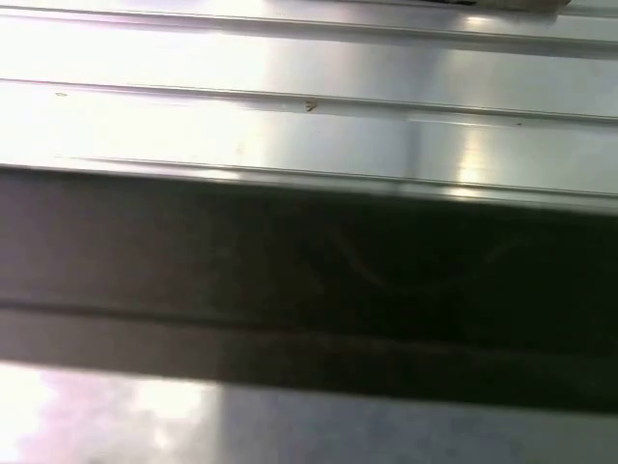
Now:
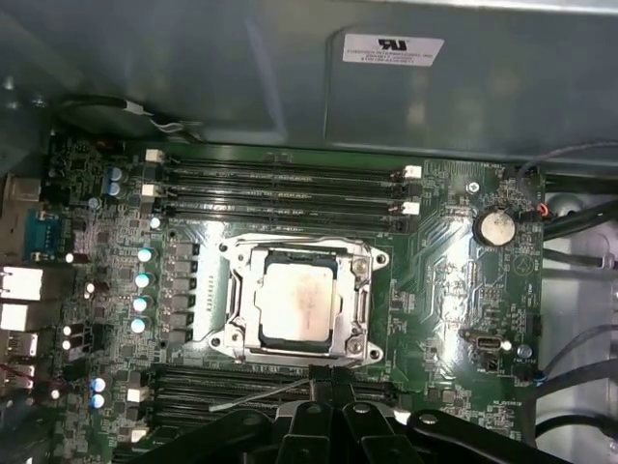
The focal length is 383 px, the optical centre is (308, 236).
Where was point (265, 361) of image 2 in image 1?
out of view
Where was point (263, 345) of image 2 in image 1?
out of view
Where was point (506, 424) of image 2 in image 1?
out of view
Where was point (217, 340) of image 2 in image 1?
out of view
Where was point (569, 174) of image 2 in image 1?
out of view
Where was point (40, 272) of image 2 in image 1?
out of view
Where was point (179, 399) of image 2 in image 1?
out of view
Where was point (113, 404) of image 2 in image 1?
out of view
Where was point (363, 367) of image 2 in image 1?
out of view
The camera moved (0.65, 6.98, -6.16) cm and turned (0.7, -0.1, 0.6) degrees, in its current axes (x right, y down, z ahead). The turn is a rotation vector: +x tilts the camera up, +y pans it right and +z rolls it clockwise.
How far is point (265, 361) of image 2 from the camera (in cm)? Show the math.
Match in image 1: out of view, so can't triangulate
Depth ≈ 22.8 cm
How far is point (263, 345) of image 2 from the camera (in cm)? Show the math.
Match in image 1: out of view, so can't triangulate
Depth ≈ 22.5 cm
